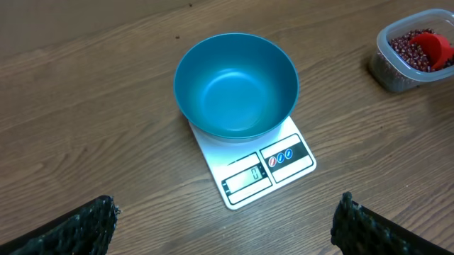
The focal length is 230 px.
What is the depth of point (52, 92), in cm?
42.2
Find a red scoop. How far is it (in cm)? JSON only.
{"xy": [434, 43], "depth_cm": 38.9}
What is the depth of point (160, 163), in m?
0.367
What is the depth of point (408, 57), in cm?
39.5
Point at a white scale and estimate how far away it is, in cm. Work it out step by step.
Pixel: (254, 166)
Edge pixels: (209, 168), (297, 129)
Apparent span = √((297 - 209)² + (168 - 129)²) = 96 px
Actual span ≈ 15.0 cm
Depth = focal length × actual span / apparent span = 230 × 15.0 / 96 = 35.9 cm
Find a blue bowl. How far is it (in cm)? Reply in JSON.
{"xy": [237, 81], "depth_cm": 38.0}
